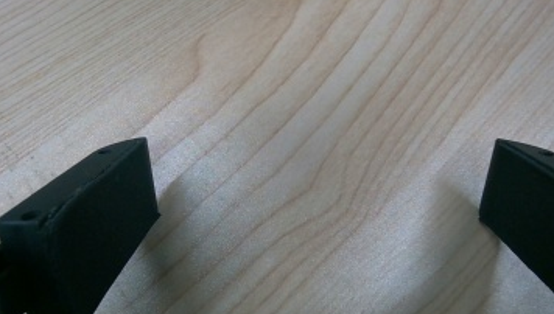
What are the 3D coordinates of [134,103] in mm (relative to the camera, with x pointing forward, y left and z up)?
(113, 47, 18)

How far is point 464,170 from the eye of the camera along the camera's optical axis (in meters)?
0.10

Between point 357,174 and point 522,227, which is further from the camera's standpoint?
point 357,174

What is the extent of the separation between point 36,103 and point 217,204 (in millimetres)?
72

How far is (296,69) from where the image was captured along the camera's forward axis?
0.12m

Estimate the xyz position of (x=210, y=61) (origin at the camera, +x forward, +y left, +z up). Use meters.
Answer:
(0.118, 0.023, 0.034)

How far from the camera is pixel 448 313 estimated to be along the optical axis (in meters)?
0.09

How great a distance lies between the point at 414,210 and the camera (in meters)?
0.10

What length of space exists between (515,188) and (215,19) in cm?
11.0

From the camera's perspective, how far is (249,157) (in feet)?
0.34

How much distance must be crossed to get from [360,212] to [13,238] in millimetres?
77

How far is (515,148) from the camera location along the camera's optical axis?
7.4 centimetres

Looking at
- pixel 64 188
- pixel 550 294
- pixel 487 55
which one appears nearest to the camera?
pixel 64 188

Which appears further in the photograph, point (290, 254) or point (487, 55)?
point (487, 55)

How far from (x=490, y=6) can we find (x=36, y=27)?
0.564 ft

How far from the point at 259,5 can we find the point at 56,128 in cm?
8.2

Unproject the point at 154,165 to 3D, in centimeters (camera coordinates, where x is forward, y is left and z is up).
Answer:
(10.4, 3.7, -0.3)

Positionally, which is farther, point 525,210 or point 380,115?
point 380,115

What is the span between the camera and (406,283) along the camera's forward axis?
8.8 centimetres

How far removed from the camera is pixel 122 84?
4.56 inches

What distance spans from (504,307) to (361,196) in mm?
45

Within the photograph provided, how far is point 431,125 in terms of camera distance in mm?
105

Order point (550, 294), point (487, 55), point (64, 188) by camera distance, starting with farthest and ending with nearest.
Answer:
point (487, 55) > point (550, 294) > point (64, 188)
